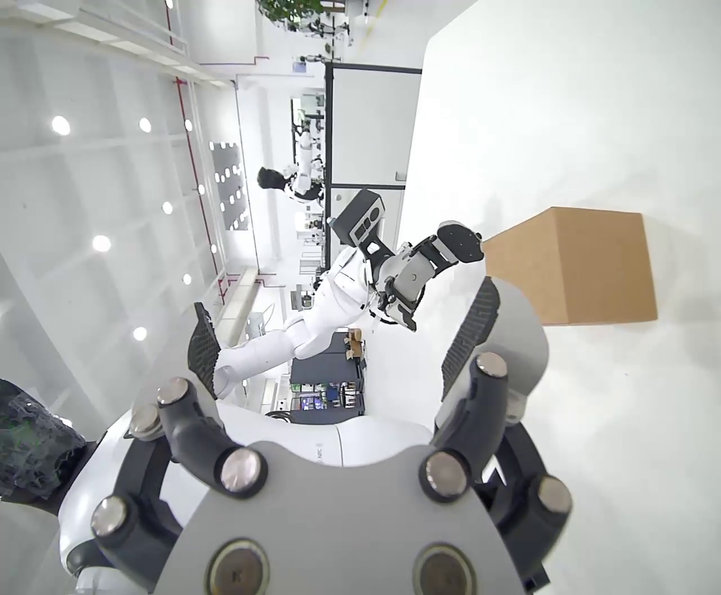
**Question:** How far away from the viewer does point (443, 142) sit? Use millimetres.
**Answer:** 522 millimetres

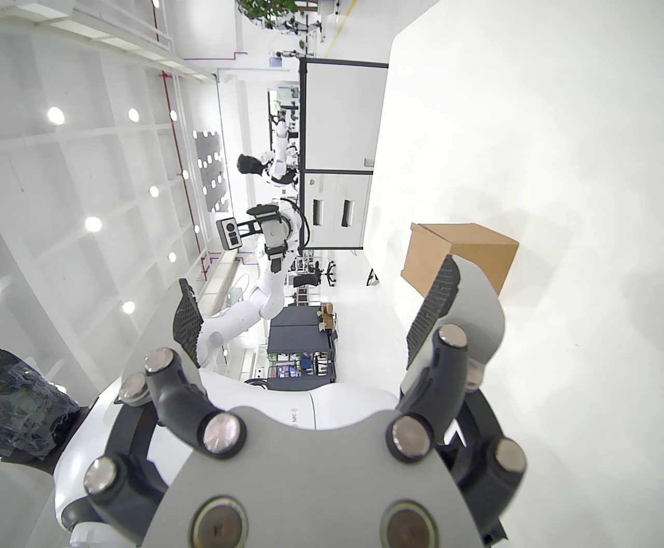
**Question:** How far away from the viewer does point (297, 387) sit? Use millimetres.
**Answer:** 4681 millimetres

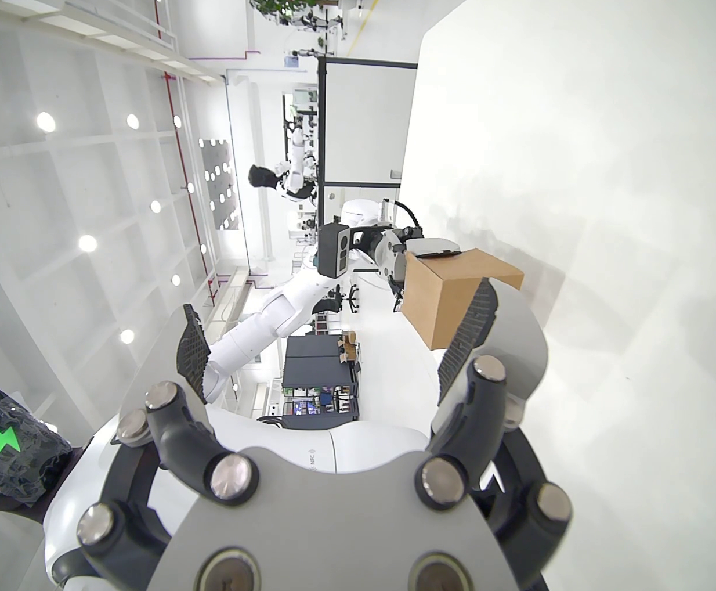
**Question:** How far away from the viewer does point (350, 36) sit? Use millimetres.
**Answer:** 3955 millimetres

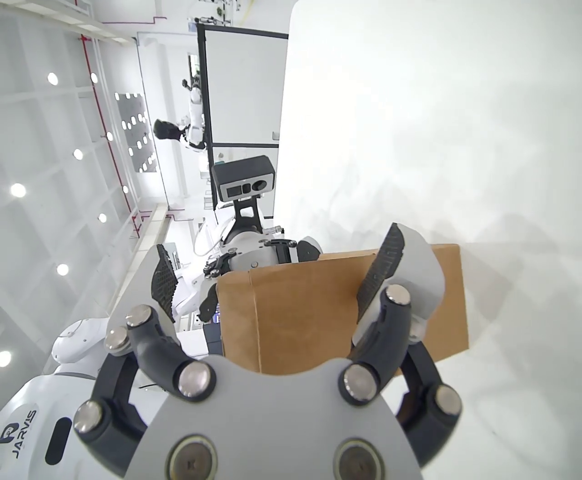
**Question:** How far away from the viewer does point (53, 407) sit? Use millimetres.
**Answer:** 322 millimetres

